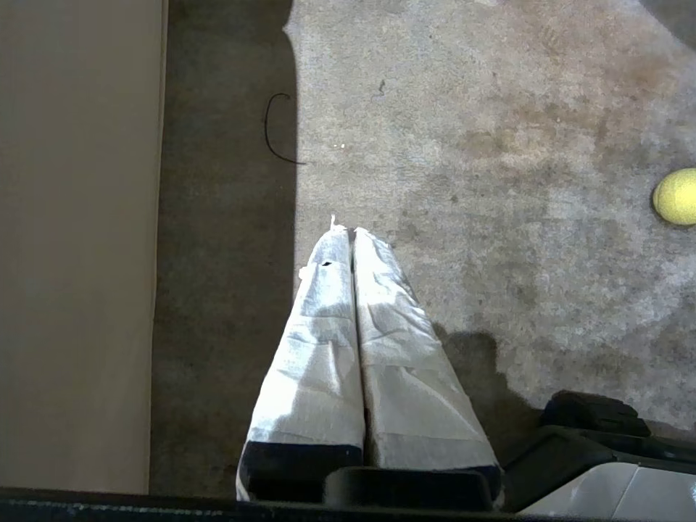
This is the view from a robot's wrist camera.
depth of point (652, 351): 0.629m
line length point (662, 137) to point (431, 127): 0.295m
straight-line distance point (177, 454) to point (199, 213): 0.309m
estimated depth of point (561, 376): 0.618m
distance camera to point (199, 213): 0.577m
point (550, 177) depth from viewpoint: 0.619m
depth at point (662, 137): 0.633m
